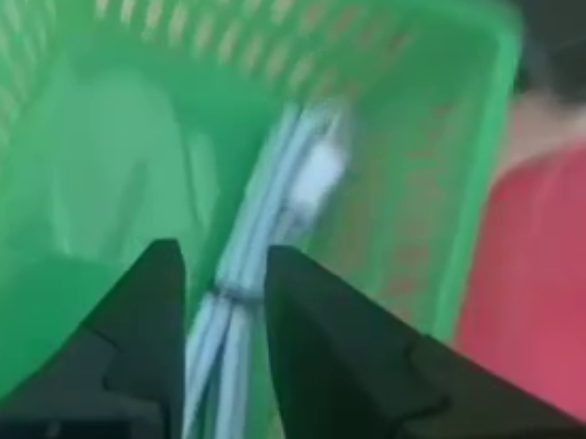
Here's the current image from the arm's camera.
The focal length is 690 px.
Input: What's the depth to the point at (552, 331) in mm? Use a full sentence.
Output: Seen from the camera, the point at (552, 331) lies at a depth of 216 mm.
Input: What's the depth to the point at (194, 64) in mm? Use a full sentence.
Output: Seen from the camera, the point at (194, 64) lies at a depth of 189 mm.
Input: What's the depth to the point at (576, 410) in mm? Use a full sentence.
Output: Seen from the camera, the point at (576, 410) lies at a depth of 214 mm.
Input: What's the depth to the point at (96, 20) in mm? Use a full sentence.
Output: Seen from the camera, the point at (96, 20) lies at a depth of 177 mm.
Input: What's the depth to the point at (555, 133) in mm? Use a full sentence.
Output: Seen from the camera, the point at (555, 133) lies at a depth of 230 mm.
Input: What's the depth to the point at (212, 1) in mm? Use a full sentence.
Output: Seen from the camera, the point at (212, 1) lies at a depth of 166 mm.
